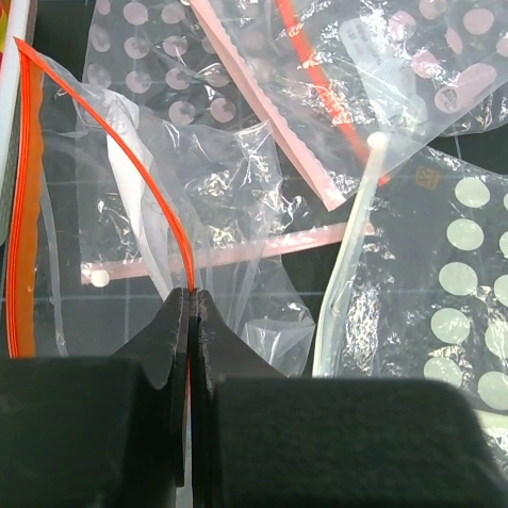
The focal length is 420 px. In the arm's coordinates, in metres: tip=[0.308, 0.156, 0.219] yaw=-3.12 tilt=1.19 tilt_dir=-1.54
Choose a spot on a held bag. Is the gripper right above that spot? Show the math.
Held bag: at (281, 125)
Where the gripper would land: (200, 350)
Gap right in the image ≈ 0.069 m
Gap up in the image ≈ 0.183 m
Image right, in the arm's axes = (cos(yaw), sin(yaw)) = (cos(-3.12), sin(-3.12)) = (-1.000, -0.022)
Image up, in the arm's axes = (-sin(yaw), cos(yaw)) = (0.022, -1.000)
Move = gap right × image right + gap up × image up = 0.069 × (-1.000, -0.022) + 0.183 × (0.022, -1.000) = (-0.065, -0.185) m
Goal = tip + move = (0.308, 0.156) + (-0.065, -0.185) = (0.243, -0.029) m
Distance to move = √((-0.065)² + (-0.185)²) = 0.196 m
Lined up (within 0.02 m)? 0.196 ≥ 0.02, so no
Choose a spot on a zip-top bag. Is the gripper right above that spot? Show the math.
Zip-top bag: at (175, 178)
Where the gripper would land: (200, 350)
Gap right in the image ≈ -0.023 m
Gap up in the image ≈ 0.151 m
Image right, in the arm's axes = (cos(yaw), sin(yaw)) = (cos(-3.12), sin(-3.12)) = (-1.000, -0.022)
Image up, in the arm's axes = (-sin(yaw), cos(yaw)) = (0.022, -1.000)
Move = gap right × image right + gap up × image up = -0.023 × (-1.000, -0.022) + 0.151 × (0.022, -1.000) = (0.026, -0.150) m
Goal = tip + move = (0.308, 0.156) + (0.026, -0.150) = (0.334, 0.006) m
Distance to move = √(0.026² + (-0.150)²) = 0.152 m
Lined up (within 0.02 m)? 0.152 ≥ 0.02, so no
